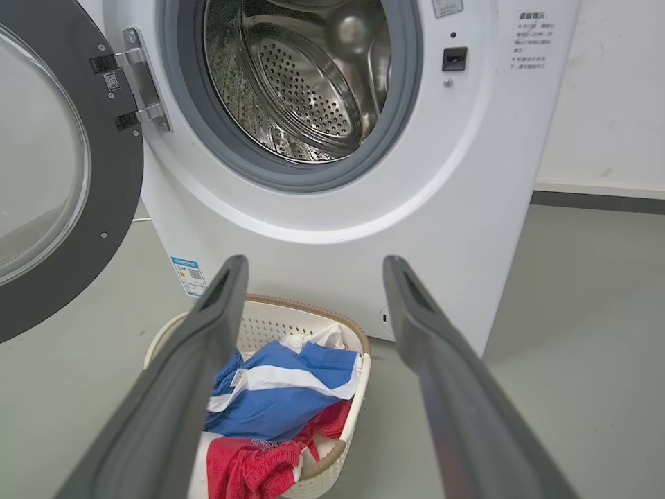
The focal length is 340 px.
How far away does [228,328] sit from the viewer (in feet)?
0.280

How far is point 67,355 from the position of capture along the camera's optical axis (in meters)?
0.681

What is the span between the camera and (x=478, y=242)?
17.46 inches

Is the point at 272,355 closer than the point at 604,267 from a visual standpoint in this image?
Yes

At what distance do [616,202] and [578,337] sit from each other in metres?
0.501

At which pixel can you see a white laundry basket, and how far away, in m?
(284, 319), 0.572 m

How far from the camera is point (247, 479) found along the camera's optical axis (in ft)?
1.122

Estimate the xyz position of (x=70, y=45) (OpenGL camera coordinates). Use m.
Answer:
(-0.316, 0.247, -0.378)

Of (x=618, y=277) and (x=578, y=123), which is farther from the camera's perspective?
(x=578, y=123)

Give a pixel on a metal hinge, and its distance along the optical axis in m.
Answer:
(142, 84), 0.460 m

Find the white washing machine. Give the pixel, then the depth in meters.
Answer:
(318, 228), 0.530 meters

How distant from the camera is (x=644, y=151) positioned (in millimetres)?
838

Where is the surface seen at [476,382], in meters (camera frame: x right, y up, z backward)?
(0.029, -0.027, -0.071)

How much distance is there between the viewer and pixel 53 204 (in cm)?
42.7

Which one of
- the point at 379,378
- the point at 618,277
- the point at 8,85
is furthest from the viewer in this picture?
the point at 618,277

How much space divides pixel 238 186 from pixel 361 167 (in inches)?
8.11

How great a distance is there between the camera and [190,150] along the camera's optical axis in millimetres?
520

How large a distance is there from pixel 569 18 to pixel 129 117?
0.517m

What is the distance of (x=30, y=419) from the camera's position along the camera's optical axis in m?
0.567

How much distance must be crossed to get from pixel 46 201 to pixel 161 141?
0.598 ft
